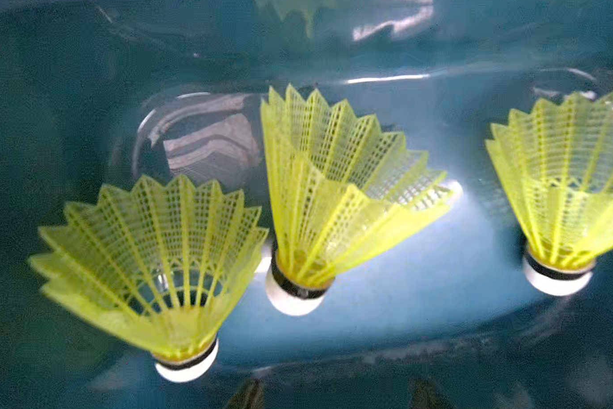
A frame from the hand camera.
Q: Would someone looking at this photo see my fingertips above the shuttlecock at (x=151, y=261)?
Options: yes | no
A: no
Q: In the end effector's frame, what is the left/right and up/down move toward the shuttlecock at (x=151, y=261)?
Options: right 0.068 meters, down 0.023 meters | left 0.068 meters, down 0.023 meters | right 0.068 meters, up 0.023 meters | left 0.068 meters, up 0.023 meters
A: left 0.068 meters, up 0.023 meters
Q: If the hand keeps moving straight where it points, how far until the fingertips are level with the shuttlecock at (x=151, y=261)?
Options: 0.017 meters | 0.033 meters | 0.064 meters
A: 0.033 meters
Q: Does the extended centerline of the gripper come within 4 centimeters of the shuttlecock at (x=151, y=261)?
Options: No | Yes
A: No
